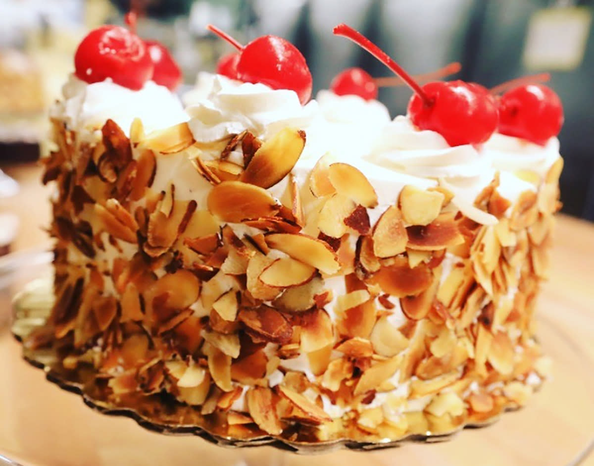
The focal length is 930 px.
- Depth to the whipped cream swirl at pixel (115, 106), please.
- 281 millimetres.
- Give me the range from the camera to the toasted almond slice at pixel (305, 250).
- 246 millimetres.
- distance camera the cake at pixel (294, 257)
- 248 millimetres.
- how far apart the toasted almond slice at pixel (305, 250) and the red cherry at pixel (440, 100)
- 62 millimetres.
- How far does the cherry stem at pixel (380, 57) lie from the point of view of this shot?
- 260 millimetres.
